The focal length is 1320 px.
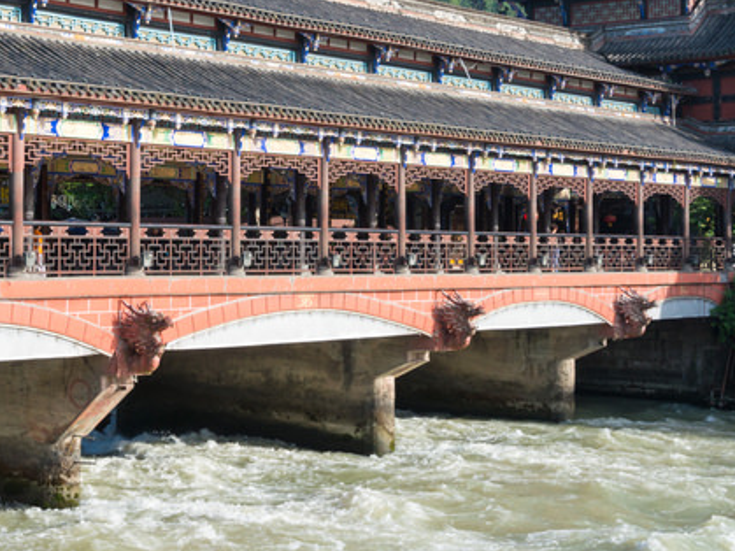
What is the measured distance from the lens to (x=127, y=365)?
64.9 ft

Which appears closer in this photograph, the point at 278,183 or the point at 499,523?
the point at 499,523

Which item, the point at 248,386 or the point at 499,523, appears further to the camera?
the point at 248,386

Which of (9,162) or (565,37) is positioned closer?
(9,162)

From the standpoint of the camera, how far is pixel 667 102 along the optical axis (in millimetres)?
41476

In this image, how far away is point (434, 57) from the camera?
1320 inches

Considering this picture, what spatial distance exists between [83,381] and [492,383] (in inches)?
563

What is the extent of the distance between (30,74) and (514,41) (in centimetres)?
2112

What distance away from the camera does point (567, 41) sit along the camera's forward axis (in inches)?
1643

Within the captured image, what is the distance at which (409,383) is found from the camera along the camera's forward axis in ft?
108

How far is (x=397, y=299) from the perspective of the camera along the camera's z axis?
25152 mm

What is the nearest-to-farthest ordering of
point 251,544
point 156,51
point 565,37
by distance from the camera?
1. point 251,544
2. point 156,51
3. point 565,37

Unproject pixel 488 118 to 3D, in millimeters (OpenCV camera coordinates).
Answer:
(2810, -3702, 31609)

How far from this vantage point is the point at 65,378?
1982 centimetres

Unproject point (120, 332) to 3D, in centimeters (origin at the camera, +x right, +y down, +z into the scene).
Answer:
(-372, 86, 1970)

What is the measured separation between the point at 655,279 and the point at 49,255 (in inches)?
589

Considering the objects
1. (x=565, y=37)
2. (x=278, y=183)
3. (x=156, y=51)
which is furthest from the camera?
(x=565, y=37)

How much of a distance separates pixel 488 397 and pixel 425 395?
5.30 feet

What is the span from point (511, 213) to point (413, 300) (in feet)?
48.6

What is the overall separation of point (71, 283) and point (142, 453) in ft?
23.1

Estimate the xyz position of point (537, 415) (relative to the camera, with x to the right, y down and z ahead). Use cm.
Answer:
(388, 321, 3150)

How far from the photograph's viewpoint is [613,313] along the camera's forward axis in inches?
1216

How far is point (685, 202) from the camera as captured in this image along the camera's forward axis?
36017 mm
